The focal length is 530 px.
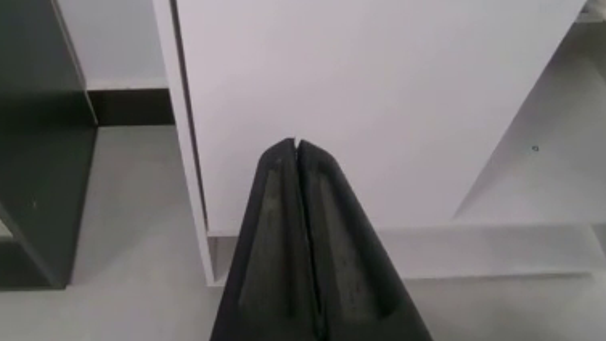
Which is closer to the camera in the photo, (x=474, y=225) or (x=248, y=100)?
(x=248, y=100)

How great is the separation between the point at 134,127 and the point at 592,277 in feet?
1.986

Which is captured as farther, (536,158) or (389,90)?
(536,158)

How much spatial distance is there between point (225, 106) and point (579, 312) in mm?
498

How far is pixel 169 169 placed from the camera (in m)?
0.677

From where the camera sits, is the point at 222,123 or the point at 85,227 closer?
the point at 222,123

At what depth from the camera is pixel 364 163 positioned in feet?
1.403

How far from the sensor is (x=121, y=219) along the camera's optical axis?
631 mm

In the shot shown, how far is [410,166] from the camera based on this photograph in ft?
1.437

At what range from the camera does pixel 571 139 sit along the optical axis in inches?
23.11

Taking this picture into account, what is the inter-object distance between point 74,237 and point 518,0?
0.519 m

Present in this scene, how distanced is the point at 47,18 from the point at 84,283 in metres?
0.296

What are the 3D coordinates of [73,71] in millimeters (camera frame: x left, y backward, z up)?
(280, -617, 120)

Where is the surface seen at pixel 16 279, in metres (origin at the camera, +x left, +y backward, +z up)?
(0.319, -0.556, -0.121)

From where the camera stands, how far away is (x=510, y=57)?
347mm

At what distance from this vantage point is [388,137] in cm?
40.3

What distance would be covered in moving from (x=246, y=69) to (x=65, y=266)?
374mm

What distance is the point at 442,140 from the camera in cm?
41.3

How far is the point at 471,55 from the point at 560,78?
1.138ft

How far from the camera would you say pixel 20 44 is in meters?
0.473

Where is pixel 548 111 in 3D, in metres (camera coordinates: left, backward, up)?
(-0.268, -0.606, 0.064)
